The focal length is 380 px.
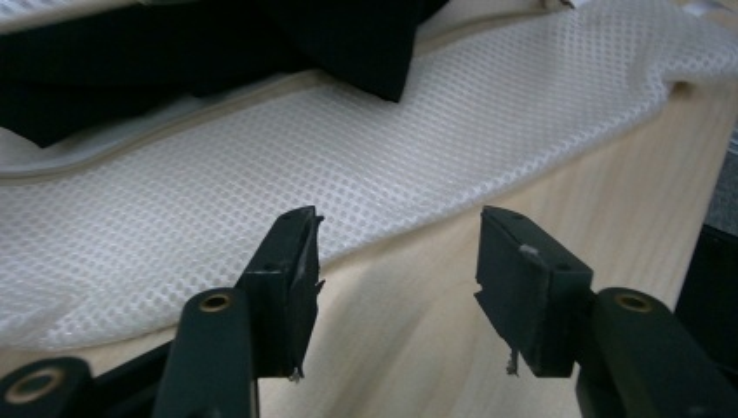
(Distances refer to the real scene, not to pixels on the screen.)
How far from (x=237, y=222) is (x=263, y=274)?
0.08 meters

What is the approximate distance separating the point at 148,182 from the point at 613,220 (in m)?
0.18

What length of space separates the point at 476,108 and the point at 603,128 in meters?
0.05

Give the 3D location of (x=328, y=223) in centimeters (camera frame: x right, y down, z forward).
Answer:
(-1.5, 0.5, 14.2)

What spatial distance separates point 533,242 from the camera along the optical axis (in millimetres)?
79

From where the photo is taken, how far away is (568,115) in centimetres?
16.3

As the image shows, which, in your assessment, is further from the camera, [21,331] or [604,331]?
[21,331]

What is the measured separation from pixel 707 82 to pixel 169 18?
0.765 ft

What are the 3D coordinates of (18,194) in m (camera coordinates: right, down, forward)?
(-0.135, -0.006, 0.144)

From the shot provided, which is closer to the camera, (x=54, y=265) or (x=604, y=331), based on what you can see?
(x=604, y=331)

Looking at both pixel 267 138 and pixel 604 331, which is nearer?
pixel 604 331

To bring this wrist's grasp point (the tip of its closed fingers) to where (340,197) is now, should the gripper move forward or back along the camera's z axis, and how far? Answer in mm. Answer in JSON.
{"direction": "forward", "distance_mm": 33}

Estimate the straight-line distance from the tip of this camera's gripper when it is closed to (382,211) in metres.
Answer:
0.03

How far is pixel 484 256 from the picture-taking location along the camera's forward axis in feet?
0.30

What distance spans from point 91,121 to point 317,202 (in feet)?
0.31

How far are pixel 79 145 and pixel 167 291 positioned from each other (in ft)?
0.25

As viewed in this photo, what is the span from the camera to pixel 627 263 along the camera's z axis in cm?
13.9

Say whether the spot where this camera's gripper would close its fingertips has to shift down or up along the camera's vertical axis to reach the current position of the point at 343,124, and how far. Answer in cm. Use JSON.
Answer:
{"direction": "up", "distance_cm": 4.4}

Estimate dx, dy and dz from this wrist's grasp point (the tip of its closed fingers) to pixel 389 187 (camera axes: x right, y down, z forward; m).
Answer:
(-0.002, -0.016, 0.035)

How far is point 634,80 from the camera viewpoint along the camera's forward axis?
0.556 feet

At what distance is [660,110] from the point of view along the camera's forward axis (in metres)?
0.17

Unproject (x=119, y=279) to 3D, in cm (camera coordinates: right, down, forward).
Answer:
(-8.8, 2.5, 13.2)

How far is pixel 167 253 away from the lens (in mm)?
137

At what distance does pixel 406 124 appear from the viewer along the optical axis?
0.532ft

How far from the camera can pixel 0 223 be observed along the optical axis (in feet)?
0.45
